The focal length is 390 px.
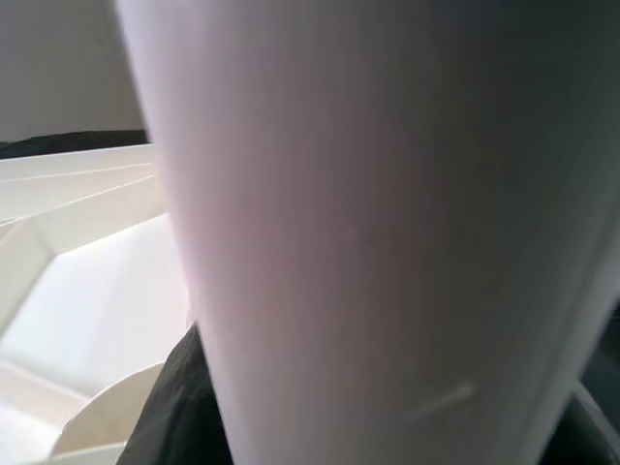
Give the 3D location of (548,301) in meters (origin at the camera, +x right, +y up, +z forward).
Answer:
(0.039, -0.012, 0.063)

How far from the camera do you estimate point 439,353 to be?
5.7cm

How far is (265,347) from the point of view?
63 mm

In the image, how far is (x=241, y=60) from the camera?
5.2cm

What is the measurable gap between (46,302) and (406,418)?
1.036 feet

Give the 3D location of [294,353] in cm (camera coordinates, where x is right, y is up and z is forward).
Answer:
(-0.2, -1.9, 6.0)

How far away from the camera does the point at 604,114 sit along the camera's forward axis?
50mm

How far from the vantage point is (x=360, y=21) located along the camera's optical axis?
0.045m

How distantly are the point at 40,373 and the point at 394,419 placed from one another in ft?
0.829

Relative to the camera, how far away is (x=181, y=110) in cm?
6.3

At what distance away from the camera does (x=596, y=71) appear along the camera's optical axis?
47mm

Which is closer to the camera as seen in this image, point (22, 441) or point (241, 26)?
point (241, 26)

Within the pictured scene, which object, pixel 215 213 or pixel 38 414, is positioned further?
pixel 38 414

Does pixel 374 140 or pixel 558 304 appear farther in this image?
pixel 558 304

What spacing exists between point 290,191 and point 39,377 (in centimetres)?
25.6

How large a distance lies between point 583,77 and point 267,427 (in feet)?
0.228

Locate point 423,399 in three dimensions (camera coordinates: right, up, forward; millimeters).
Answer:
(17, -26, 60)

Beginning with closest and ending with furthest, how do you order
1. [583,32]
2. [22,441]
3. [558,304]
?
[583,32] < [558,304] < [22,441]

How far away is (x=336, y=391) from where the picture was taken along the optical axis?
2.38 inches

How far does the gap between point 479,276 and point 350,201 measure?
2.1 cm

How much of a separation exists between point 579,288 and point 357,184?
5.8 cm

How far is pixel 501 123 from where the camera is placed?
0.048 meters

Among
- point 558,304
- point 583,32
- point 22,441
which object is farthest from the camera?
point 22,441
